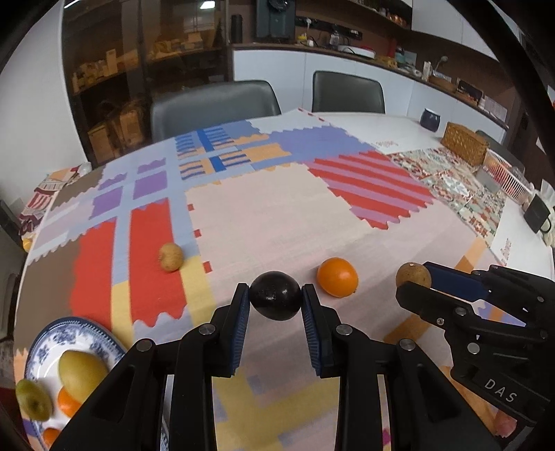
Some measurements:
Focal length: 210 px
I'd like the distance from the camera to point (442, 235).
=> About 0.234 m
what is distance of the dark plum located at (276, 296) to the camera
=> About 0.108 m
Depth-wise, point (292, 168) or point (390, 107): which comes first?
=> Point (292, 168)
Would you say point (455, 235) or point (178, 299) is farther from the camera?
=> Point (455, 235)
